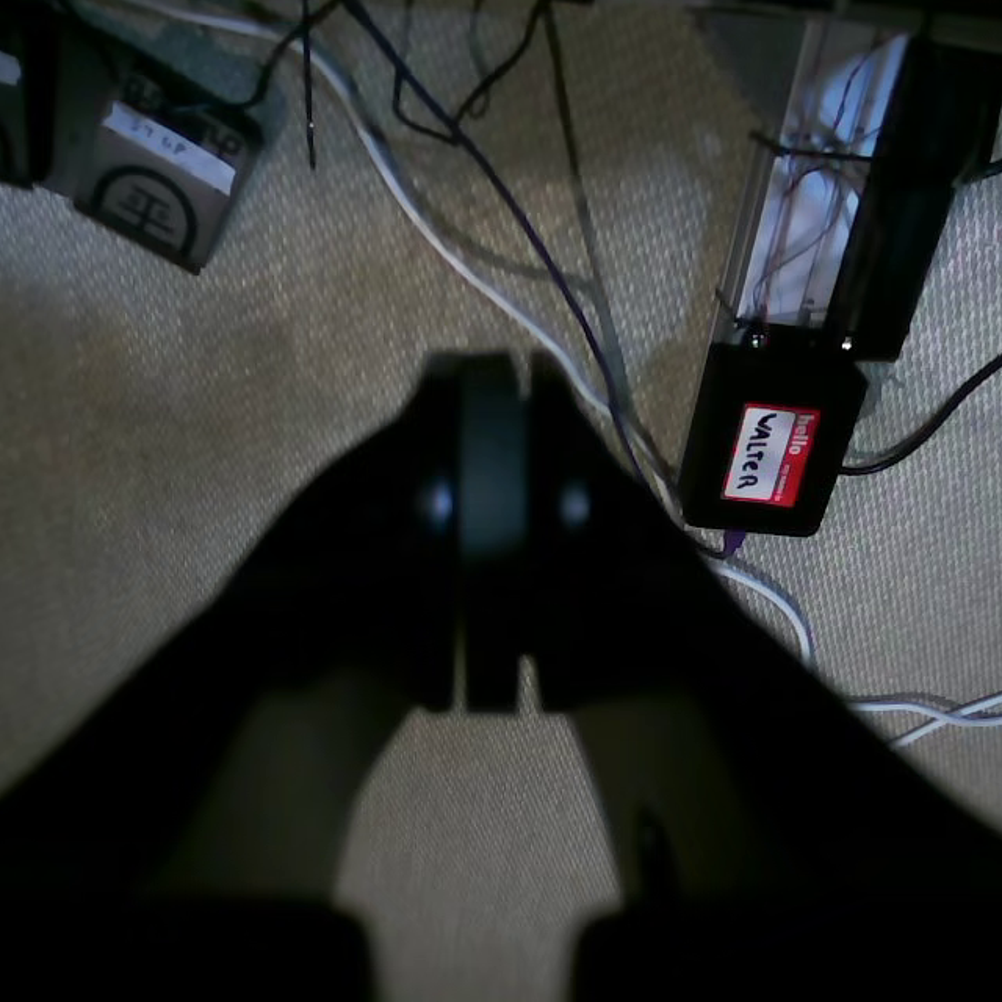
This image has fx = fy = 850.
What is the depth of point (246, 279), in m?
0.490
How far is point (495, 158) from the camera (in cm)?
45.6
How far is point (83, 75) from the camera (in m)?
0.448
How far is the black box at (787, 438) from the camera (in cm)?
46.5
